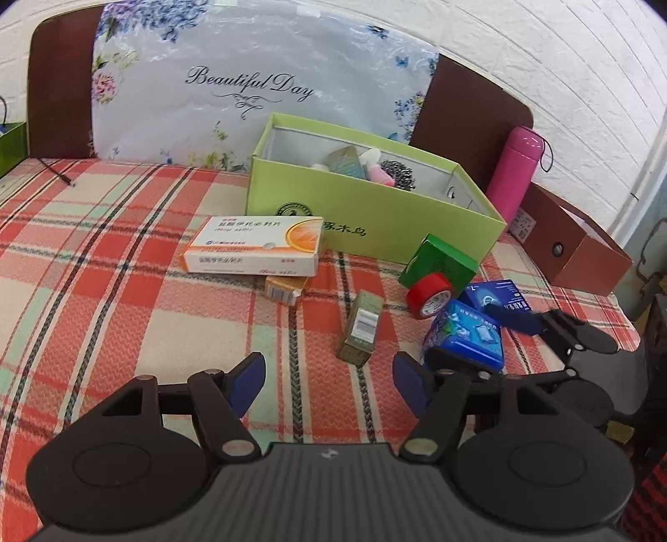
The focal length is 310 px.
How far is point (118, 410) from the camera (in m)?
0.07
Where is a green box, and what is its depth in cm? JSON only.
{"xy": [374, 221], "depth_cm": 30.2}
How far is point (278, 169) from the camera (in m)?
0.26
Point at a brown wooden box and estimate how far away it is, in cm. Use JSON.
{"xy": [573, 260], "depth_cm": 39.0}
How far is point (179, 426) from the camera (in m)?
0.15
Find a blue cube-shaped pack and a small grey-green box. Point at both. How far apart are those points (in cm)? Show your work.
Blue cube-shaped pack: at (459, 328), depth ≈ 21.7 cm
Small grey-green box: at (357, 345), depth ≈ 22.1 cm
Gap in the image plane ≈ 7.8 cm
Depth gap = 22.1 - 21.7 = 0.4 cm
Straight-line distance = sqrt(gap in the image plane^2 + depth gap^2) = sqrt(7.8^2 + 0.4^2) = 7.8 cm
